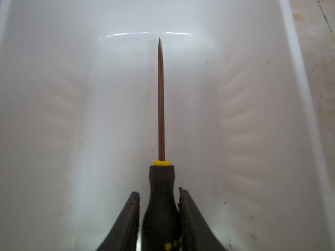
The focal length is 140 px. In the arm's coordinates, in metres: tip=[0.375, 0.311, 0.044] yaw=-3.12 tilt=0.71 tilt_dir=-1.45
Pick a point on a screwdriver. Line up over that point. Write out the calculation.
Screwdriver: at (161, 97)
Spot straight below the gripper: (157, 202)
Gap right in the picture ≈ 0.003 m
Gap up in the picture ≈ 0.076 m
Picture right, in the arm's axes = (cos(yaw), sin(yaw)) = (cos(-3.12), sin(-3.12)) = (-1.000, -0.022)
Picture up, in the arm's axes = (-sin(yaw), cos(yaw)) = (0.022, -1.000)
Move = gap right × picture right + gap up × picture up = 0.003 × (-1.000, -0.022) + 0.076 × (0.022, -1.000) = (-0.001, -0.076) m
New position = tip + move = (0.375, 0.311) + (-0.001, -0.076) = (0.374, 0.235) m
Length of the move = √((-0.001)² + (-0.076)²) = 0.076 m
Lined up already (within 0.02 m)? 0.076 ≥ 0.02, so no
